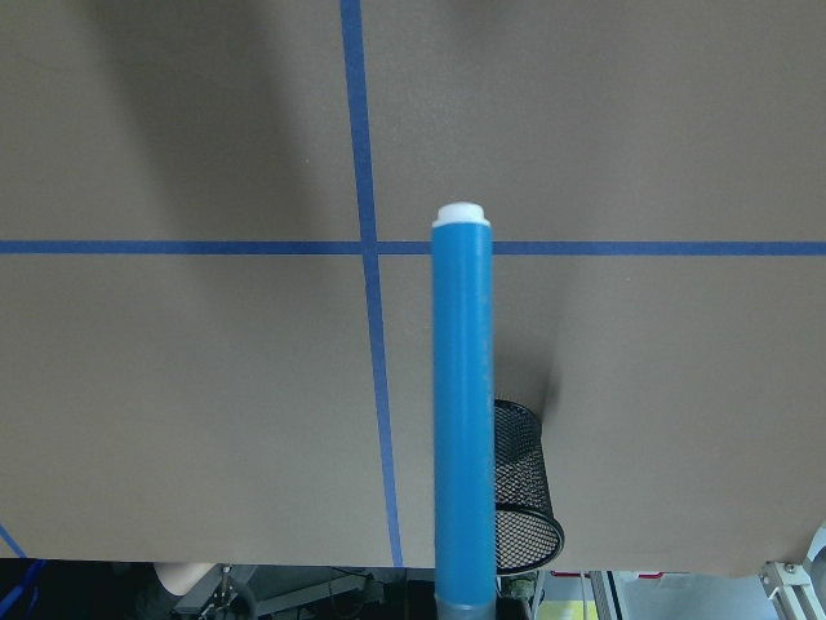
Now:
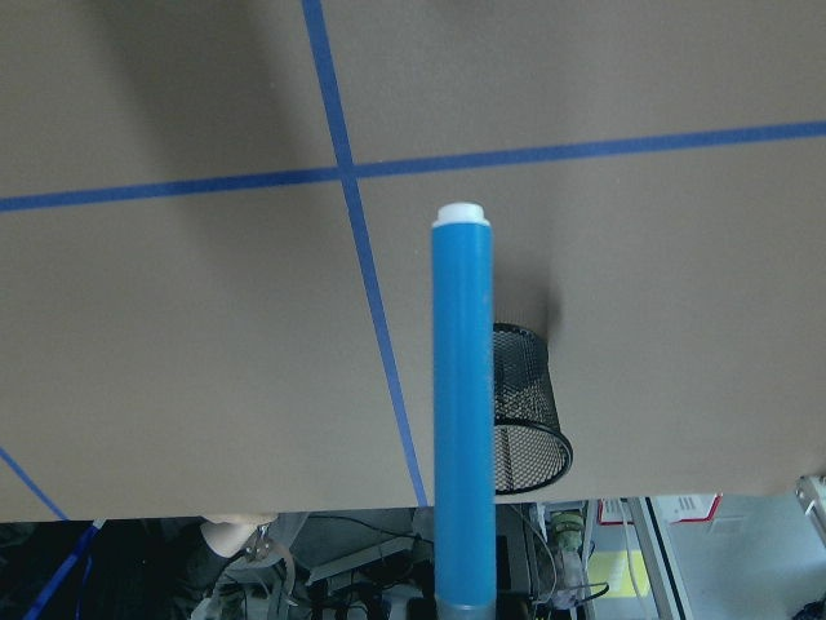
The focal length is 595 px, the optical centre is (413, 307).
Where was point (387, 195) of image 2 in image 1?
[405, 272]
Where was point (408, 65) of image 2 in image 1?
[443, 156]
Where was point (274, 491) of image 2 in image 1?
[247, 543]
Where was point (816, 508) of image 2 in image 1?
[779, 594]
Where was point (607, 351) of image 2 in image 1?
[599, 433]
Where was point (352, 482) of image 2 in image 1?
[330, 539]
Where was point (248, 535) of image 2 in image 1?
[203, 573]
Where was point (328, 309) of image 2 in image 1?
[330, 373]
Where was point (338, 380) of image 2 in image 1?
[330, 440]
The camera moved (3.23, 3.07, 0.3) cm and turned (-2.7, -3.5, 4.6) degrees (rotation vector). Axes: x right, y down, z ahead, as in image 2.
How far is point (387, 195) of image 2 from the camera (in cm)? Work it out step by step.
Match in image 1: (405, 272)
Lens distortion: small
Without the rotation = (405, 272) rotated by (2.7, 3.5, -4.6) degrees = (437, 243)
Disparity in x = 437 − 387 = 50 px
Pixels from centre = 437 − 413 = 24 px
Depth = (focal length × move right − pixels from centre × move ahead) ÷ disparity = (595 × 3.23 − 24 × 0.3) ÷ 50 = (1921.85 − 7.2) ÷ 50 = 1914.65 ÷ 50 = 38.3 cm
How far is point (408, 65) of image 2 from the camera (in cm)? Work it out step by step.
Match in image 1: (443, 156)
Lens distortion: small
Without the rotation = (443, 156) rotated by (2.7, 3.5, -4.6) degrees = (467, 122)
Disparity in x = 467 − 408 = 59 px
Pixels from centre = 467 − 413 = 54 px
Depth = (focal length × move right − pixels from centre × move ahead) ÷ disparity = (595 × 3.23 − 54 × 0.3) ÷ 59 = (1921.85 − 16.2) ÷ 59 = 1905.65 ÷ 59 = 32.3 cm
